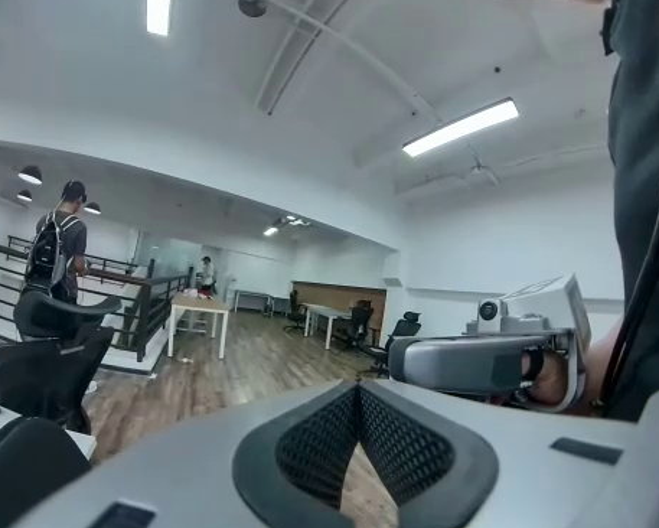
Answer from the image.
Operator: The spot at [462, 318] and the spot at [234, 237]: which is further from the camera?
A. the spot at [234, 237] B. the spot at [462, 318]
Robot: A.
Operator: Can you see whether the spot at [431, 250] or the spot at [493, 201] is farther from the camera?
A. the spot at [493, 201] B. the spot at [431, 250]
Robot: B.
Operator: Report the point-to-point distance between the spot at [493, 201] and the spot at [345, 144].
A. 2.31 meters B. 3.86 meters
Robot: A.
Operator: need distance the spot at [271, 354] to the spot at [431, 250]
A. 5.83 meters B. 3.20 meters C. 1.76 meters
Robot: B.
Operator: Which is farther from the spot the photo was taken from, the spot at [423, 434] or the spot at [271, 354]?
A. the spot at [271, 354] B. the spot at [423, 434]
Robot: A.
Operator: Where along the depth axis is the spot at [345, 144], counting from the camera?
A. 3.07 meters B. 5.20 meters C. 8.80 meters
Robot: A.
